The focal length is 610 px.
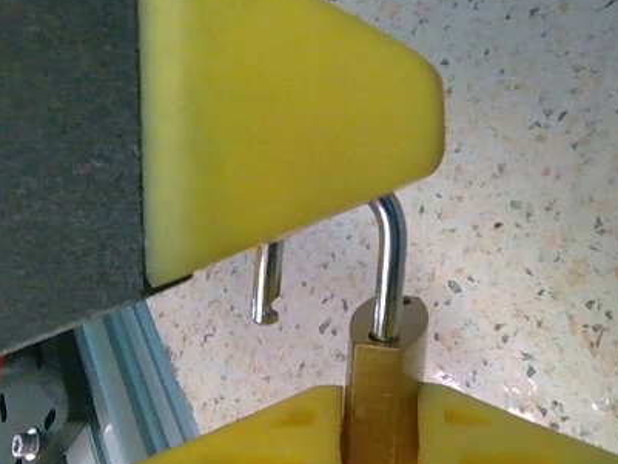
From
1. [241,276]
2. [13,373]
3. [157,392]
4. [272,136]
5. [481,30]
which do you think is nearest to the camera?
[272,136]

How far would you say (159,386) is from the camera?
245 mm

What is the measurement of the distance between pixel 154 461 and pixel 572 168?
113 millimetres

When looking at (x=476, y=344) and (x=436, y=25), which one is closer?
(x=476, y=344)

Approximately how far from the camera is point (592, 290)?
5.23 inches

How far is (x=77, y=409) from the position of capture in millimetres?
272

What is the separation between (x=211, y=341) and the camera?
226 mm

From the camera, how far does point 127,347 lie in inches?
10.47

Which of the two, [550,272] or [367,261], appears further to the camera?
[367,261]

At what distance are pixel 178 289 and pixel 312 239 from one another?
0.242 ft

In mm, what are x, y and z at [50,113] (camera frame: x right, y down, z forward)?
(-24, -11, 58)

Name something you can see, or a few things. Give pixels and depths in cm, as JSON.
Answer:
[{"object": "brass padlock", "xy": [384, 352], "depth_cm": 8.7}]

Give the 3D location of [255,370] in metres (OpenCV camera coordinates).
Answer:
(-0.018, 0.046, 0.208)

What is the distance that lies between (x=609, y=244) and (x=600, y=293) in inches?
0.45

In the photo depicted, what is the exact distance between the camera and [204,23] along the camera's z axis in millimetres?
57

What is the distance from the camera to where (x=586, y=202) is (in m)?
0.136

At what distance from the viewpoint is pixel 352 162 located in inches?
2.63

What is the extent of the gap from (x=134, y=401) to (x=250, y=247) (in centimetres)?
21.4
